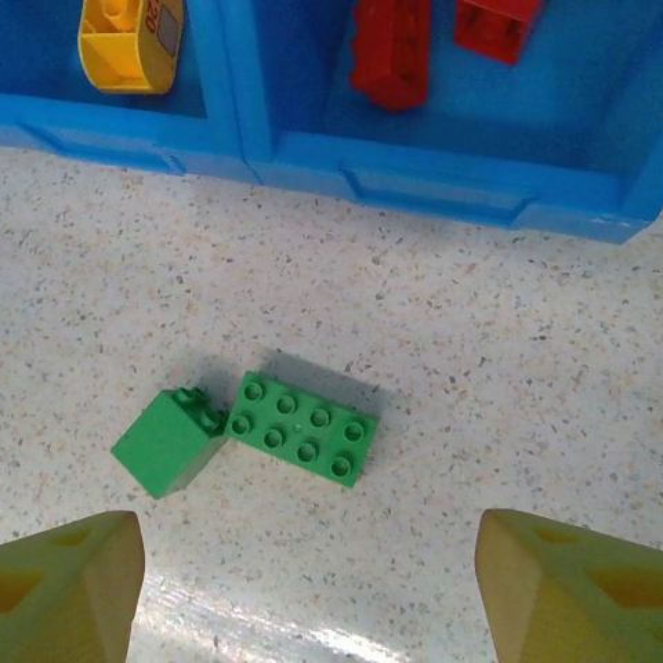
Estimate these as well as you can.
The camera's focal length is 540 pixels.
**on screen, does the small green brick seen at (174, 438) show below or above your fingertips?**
Above

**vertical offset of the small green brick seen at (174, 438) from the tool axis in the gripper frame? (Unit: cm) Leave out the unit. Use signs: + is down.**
+7.3

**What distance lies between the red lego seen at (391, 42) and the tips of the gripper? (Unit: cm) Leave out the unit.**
21.4

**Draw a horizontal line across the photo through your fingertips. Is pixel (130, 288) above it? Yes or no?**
Yes

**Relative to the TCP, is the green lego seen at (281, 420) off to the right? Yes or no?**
No

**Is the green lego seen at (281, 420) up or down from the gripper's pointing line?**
down

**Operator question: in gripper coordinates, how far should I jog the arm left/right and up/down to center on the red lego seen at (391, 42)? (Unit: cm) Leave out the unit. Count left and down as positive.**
[-3.7, -8.4]

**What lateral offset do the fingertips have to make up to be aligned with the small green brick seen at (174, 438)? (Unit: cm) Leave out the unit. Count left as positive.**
+5.7

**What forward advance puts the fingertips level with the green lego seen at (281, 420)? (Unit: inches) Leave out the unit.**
5.2

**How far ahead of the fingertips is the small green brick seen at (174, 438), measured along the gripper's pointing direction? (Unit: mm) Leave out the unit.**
125

